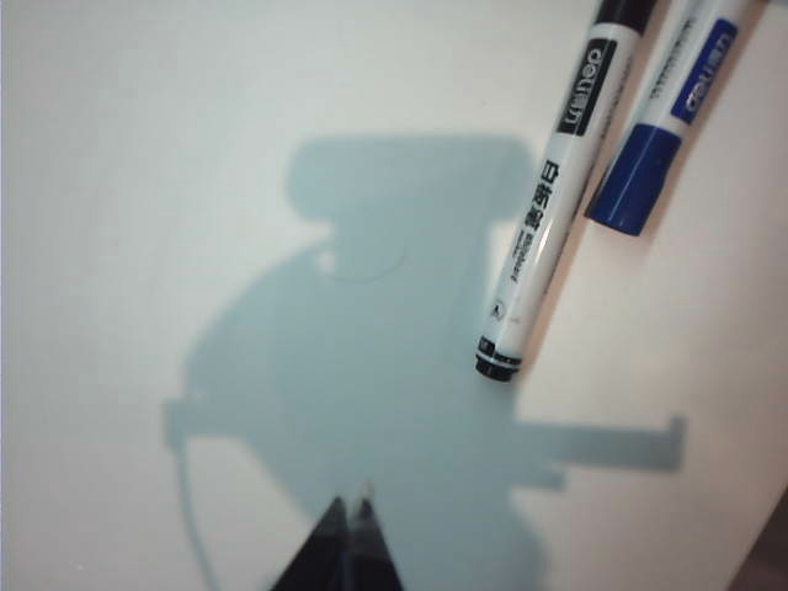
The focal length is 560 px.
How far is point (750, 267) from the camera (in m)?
0.176
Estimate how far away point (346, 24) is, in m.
0.190
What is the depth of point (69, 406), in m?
0.233
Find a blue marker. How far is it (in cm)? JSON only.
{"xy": [633, 181], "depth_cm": 16.7}
